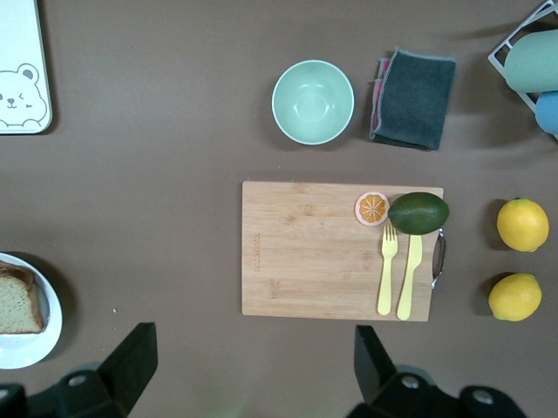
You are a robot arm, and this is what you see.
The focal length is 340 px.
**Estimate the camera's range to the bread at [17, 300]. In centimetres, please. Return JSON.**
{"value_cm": 56.5}

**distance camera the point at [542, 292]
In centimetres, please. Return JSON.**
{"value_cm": 58.3}

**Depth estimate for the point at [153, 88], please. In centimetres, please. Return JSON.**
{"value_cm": 54.7}

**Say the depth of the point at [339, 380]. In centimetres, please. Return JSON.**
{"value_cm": 62.7}

